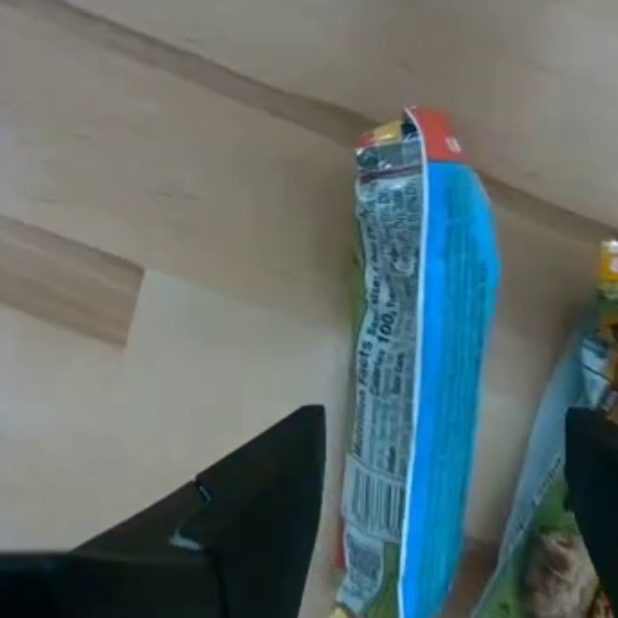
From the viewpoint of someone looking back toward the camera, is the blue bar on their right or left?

left

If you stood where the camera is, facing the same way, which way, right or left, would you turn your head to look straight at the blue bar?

right

